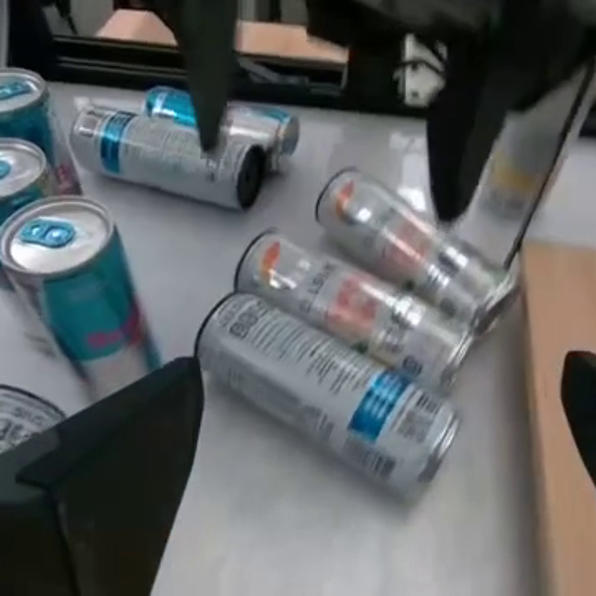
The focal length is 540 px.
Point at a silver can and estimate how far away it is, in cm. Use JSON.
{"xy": [396, 242], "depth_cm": 38.0}
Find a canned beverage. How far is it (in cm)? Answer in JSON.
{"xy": [350, 403], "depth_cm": 29.0}
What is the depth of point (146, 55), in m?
0.595
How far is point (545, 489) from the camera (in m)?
0.275
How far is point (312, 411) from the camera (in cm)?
29.6
